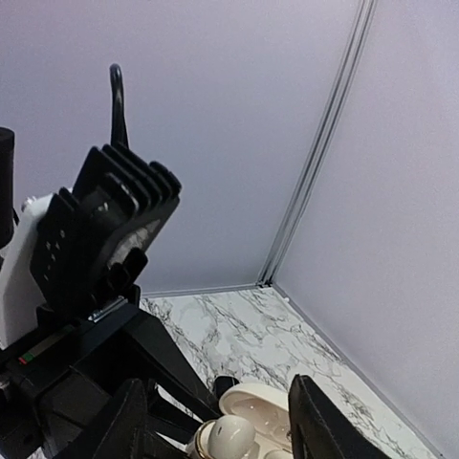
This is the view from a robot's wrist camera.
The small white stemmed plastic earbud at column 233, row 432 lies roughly 0.024 meters from the fingertips.
